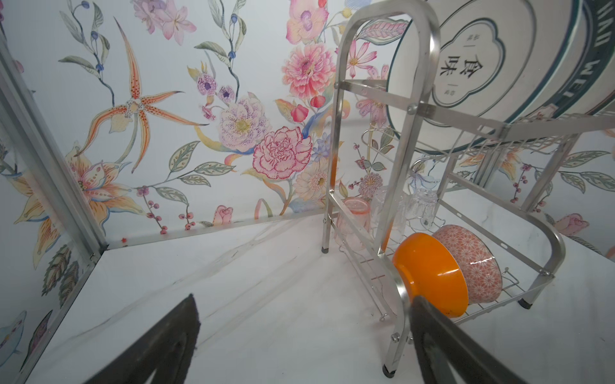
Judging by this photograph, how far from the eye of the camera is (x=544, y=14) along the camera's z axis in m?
0.190

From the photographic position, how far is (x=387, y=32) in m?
0.509

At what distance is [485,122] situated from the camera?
0.160 meters

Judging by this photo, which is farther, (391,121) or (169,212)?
(169,212)

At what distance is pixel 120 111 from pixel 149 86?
71 mm

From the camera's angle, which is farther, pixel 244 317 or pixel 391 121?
pixel 244 317

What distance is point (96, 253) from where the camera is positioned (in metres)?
0.482

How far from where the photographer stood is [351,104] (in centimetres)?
56.4

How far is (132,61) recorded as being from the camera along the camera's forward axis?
38.5 centimetres

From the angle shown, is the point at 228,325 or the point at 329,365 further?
the point at 228,325

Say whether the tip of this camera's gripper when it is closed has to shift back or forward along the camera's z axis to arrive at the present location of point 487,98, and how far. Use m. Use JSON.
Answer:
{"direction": "forward", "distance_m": 0.138}

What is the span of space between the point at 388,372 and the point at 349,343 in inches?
2.38

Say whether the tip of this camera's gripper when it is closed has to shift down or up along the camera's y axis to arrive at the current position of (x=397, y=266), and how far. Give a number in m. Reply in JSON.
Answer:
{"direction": "down", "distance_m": 0.061}

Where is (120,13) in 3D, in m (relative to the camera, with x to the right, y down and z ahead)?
(-0.303, -0.268, 0.356)

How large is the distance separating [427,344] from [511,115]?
0.221 m

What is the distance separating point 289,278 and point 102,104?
46.5 centimetres

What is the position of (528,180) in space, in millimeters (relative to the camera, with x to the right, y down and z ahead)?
(727, -16, 699)

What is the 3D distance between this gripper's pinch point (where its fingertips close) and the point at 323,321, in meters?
0.316

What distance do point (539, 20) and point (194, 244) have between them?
0.611 meters

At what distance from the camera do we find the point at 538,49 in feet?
0.634

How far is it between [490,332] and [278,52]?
61.8 centimetres

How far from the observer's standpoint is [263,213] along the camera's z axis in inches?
24.09

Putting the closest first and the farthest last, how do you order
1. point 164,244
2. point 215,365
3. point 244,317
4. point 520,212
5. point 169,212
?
point 215,365
point 244,317
point 520,212
point 164,244
point 169,212

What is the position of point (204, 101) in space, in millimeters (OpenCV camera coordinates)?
(-209, -166, 451)

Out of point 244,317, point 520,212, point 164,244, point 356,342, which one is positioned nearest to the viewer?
point 356,342

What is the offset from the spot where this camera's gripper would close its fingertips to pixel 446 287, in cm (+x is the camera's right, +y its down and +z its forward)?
(18.5, 7.2, 18.7)

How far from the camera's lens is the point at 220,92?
0.453 metres
